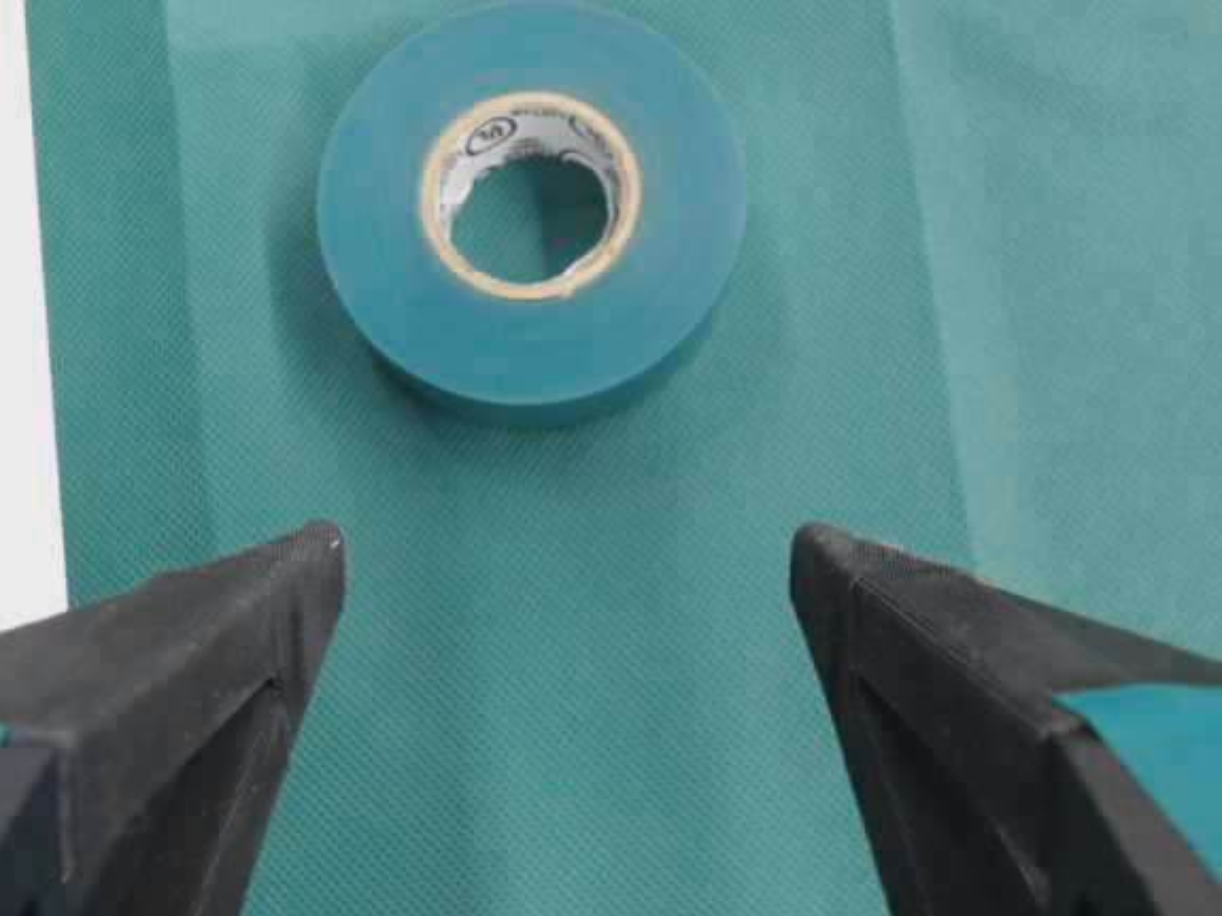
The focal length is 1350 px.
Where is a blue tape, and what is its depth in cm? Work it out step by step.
Pixel: (502, 360)
Edges: (357, 89), (700, 322)
Apparent size = sqrt((700 - 357)^2 + (322 - 89)^2) = 415 px
Actual size: about 7.2 cm
Distance = focal length * actual size / apparent size = 1350 * 7.2 / 415 = 23.4 cm
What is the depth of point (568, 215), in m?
0.245
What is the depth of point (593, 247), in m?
0.243
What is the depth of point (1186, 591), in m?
0.224
